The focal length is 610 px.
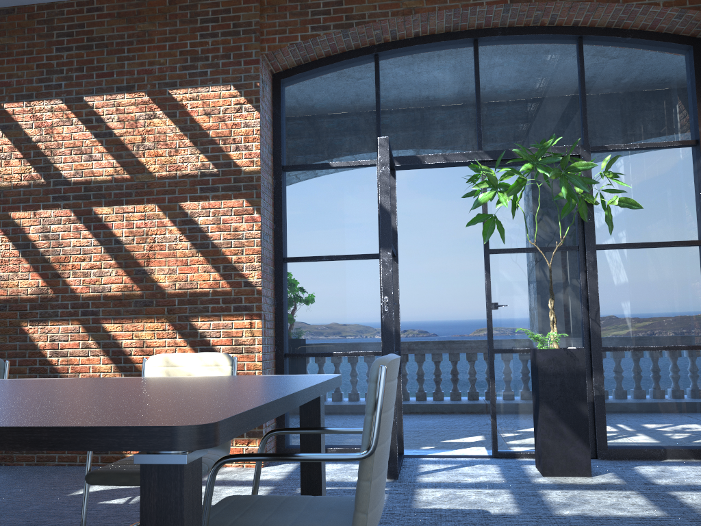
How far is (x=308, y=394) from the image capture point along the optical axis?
2.15m

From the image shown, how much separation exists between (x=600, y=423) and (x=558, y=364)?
2.96ft

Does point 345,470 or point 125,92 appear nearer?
point 345,470

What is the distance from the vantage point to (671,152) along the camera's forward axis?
196 inches

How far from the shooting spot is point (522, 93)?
17.0 ft

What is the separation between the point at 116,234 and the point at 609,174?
3.93 metres

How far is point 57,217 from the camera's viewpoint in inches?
203

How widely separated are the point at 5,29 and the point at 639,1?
5334mm

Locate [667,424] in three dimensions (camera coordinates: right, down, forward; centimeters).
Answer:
(251, 109, 480)

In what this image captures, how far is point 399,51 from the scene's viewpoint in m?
5.32

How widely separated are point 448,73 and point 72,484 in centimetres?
442

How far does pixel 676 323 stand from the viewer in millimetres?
4851

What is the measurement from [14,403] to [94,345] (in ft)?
11.3

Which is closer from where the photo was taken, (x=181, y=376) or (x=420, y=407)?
(x=181, y=376)

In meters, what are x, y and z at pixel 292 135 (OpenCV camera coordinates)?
(-0.52, -1.35, 5.43)

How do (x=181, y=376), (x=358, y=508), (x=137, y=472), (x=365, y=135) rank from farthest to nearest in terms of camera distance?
(x=365, y=135)
(x=181, y=376)
(x=137, y=472)
(x=358, y=508)

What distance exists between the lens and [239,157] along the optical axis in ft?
16.3

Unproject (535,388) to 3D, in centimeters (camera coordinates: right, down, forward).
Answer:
(135, 74, 441)

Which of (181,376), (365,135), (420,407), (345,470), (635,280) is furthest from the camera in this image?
(420,407)

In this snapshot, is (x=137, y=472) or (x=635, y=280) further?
(x=635, y=280)

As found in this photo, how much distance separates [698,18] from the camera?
15.4 feet

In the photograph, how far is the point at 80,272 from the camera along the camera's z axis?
5.09 metres

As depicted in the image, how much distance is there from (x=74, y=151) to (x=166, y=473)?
4635 mm
